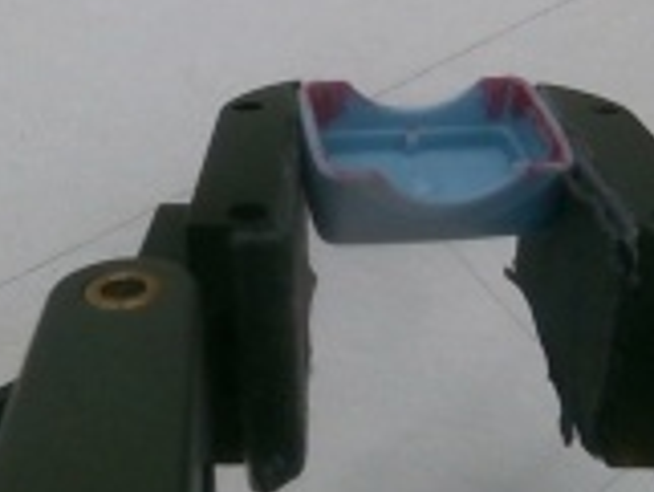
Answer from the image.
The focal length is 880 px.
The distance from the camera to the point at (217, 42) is 20.3 cm.
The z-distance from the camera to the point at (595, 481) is 14.5 cm.
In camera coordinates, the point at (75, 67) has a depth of 19.9 cm.
